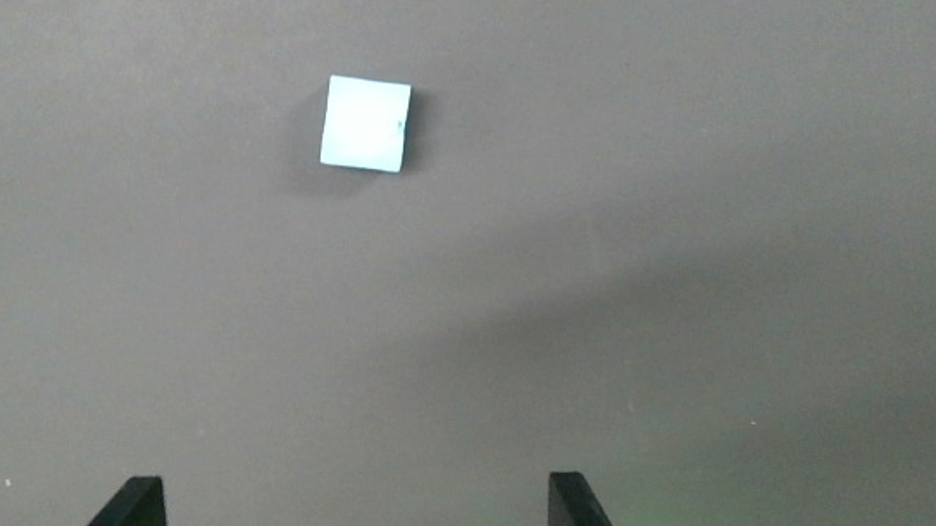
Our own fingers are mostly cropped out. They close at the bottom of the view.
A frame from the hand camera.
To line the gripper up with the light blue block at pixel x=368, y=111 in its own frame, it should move 1.5 cm to the left and 14.5 cm up.
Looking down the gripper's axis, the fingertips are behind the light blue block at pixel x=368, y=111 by 32.9 cm.
